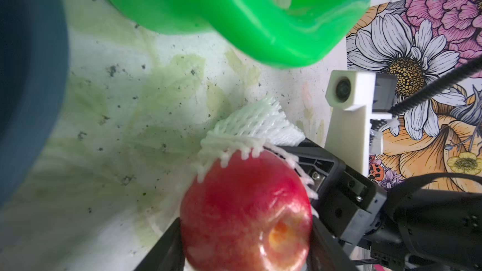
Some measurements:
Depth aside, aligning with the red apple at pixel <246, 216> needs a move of 0 millimeters to the left and 24 millimeters up.
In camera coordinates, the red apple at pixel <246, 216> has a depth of 73 millimeters.
